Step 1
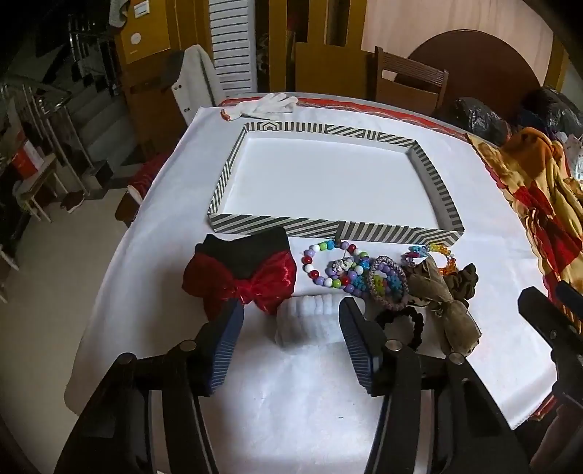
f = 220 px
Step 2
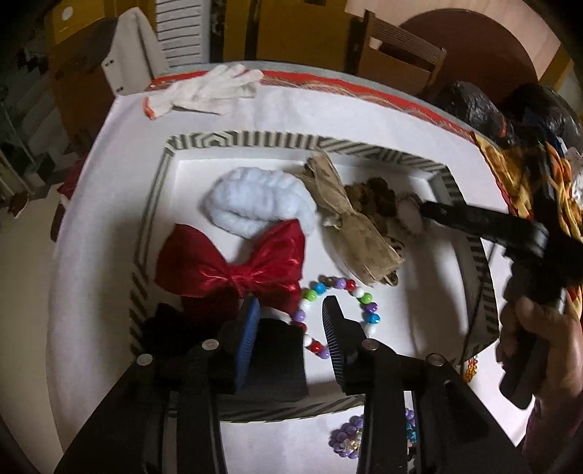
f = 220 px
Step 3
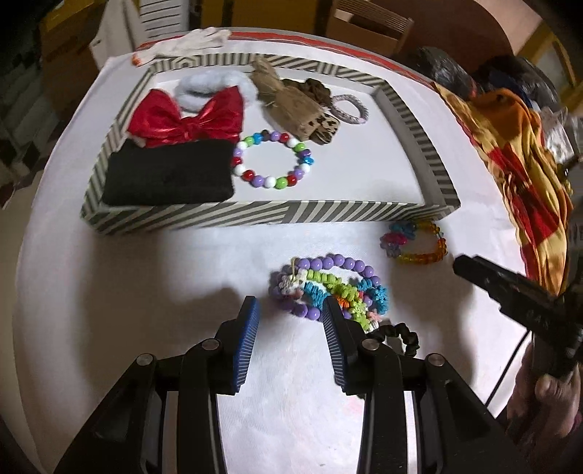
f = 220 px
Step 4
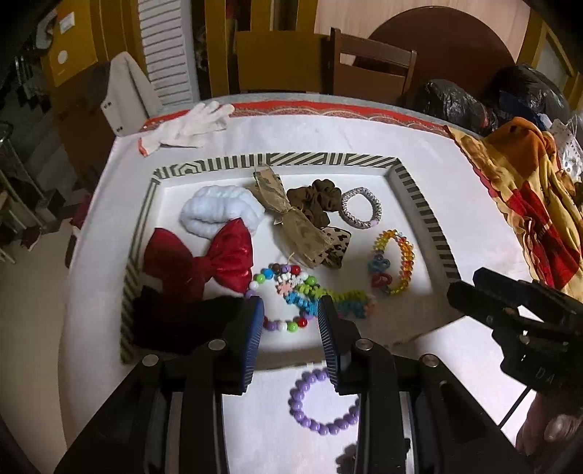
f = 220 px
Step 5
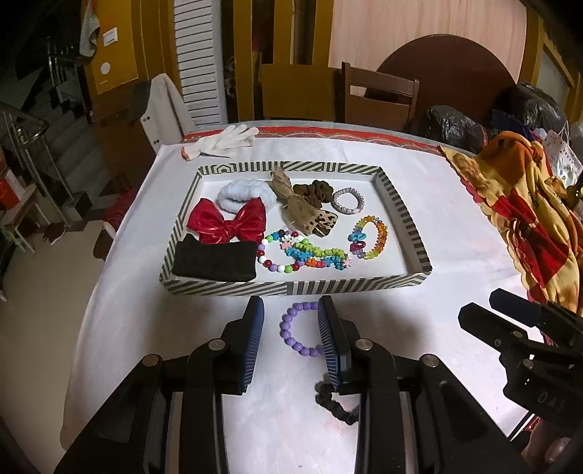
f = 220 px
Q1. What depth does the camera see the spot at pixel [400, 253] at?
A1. about 29.5 centimetres

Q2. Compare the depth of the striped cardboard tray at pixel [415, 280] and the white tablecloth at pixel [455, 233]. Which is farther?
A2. the white tablecloth

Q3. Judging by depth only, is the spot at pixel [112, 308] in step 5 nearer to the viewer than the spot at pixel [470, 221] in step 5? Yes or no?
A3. yes

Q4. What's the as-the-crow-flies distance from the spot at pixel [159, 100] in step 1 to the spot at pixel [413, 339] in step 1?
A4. about 117.8 centimetres

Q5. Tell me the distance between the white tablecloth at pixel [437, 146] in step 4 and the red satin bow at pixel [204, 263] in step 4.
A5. about 51.3 centimetres

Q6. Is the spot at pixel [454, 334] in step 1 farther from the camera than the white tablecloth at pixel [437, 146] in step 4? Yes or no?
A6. no

